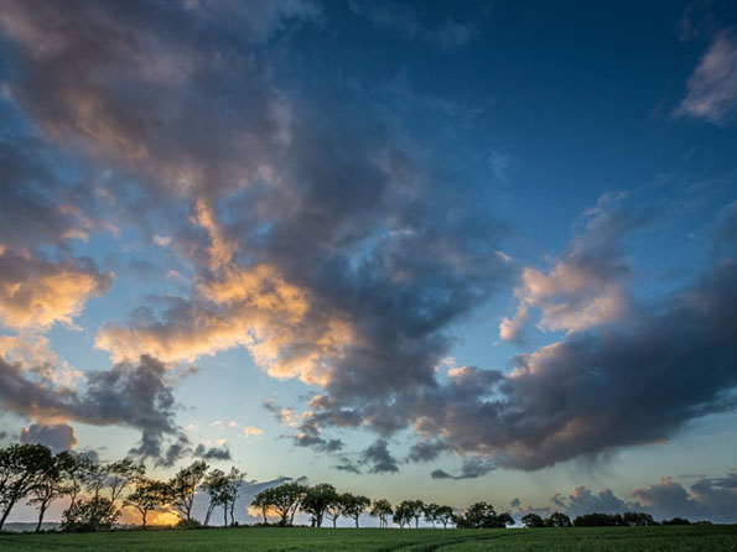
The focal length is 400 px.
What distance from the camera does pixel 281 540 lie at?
73.0m

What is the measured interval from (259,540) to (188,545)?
1648cm

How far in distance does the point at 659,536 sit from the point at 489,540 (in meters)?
22.5

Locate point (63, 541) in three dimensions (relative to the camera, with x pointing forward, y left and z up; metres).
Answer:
(73.45, 57.24, -48.81)

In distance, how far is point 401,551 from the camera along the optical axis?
161 feet

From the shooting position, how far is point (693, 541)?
43.6 m

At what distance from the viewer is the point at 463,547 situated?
2003 inches

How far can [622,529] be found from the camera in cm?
7777

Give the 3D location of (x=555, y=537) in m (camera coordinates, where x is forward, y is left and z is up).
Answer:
(60.62, -27.48, -38.01)

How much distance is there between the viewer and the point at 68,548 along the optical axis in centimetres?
5803

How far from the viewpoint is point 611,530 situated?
76.0 meters

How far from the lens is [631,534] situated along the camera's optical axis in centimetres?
6191

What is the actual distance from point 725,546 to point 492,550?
21160 mm

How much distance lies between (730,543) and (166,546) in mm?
69270

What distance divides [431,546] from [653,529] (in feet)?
153

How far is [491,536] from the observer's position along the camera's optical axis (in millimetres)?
74490

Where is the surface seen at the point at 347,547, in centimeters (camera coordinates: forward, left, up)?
(5439, 301, -3606)
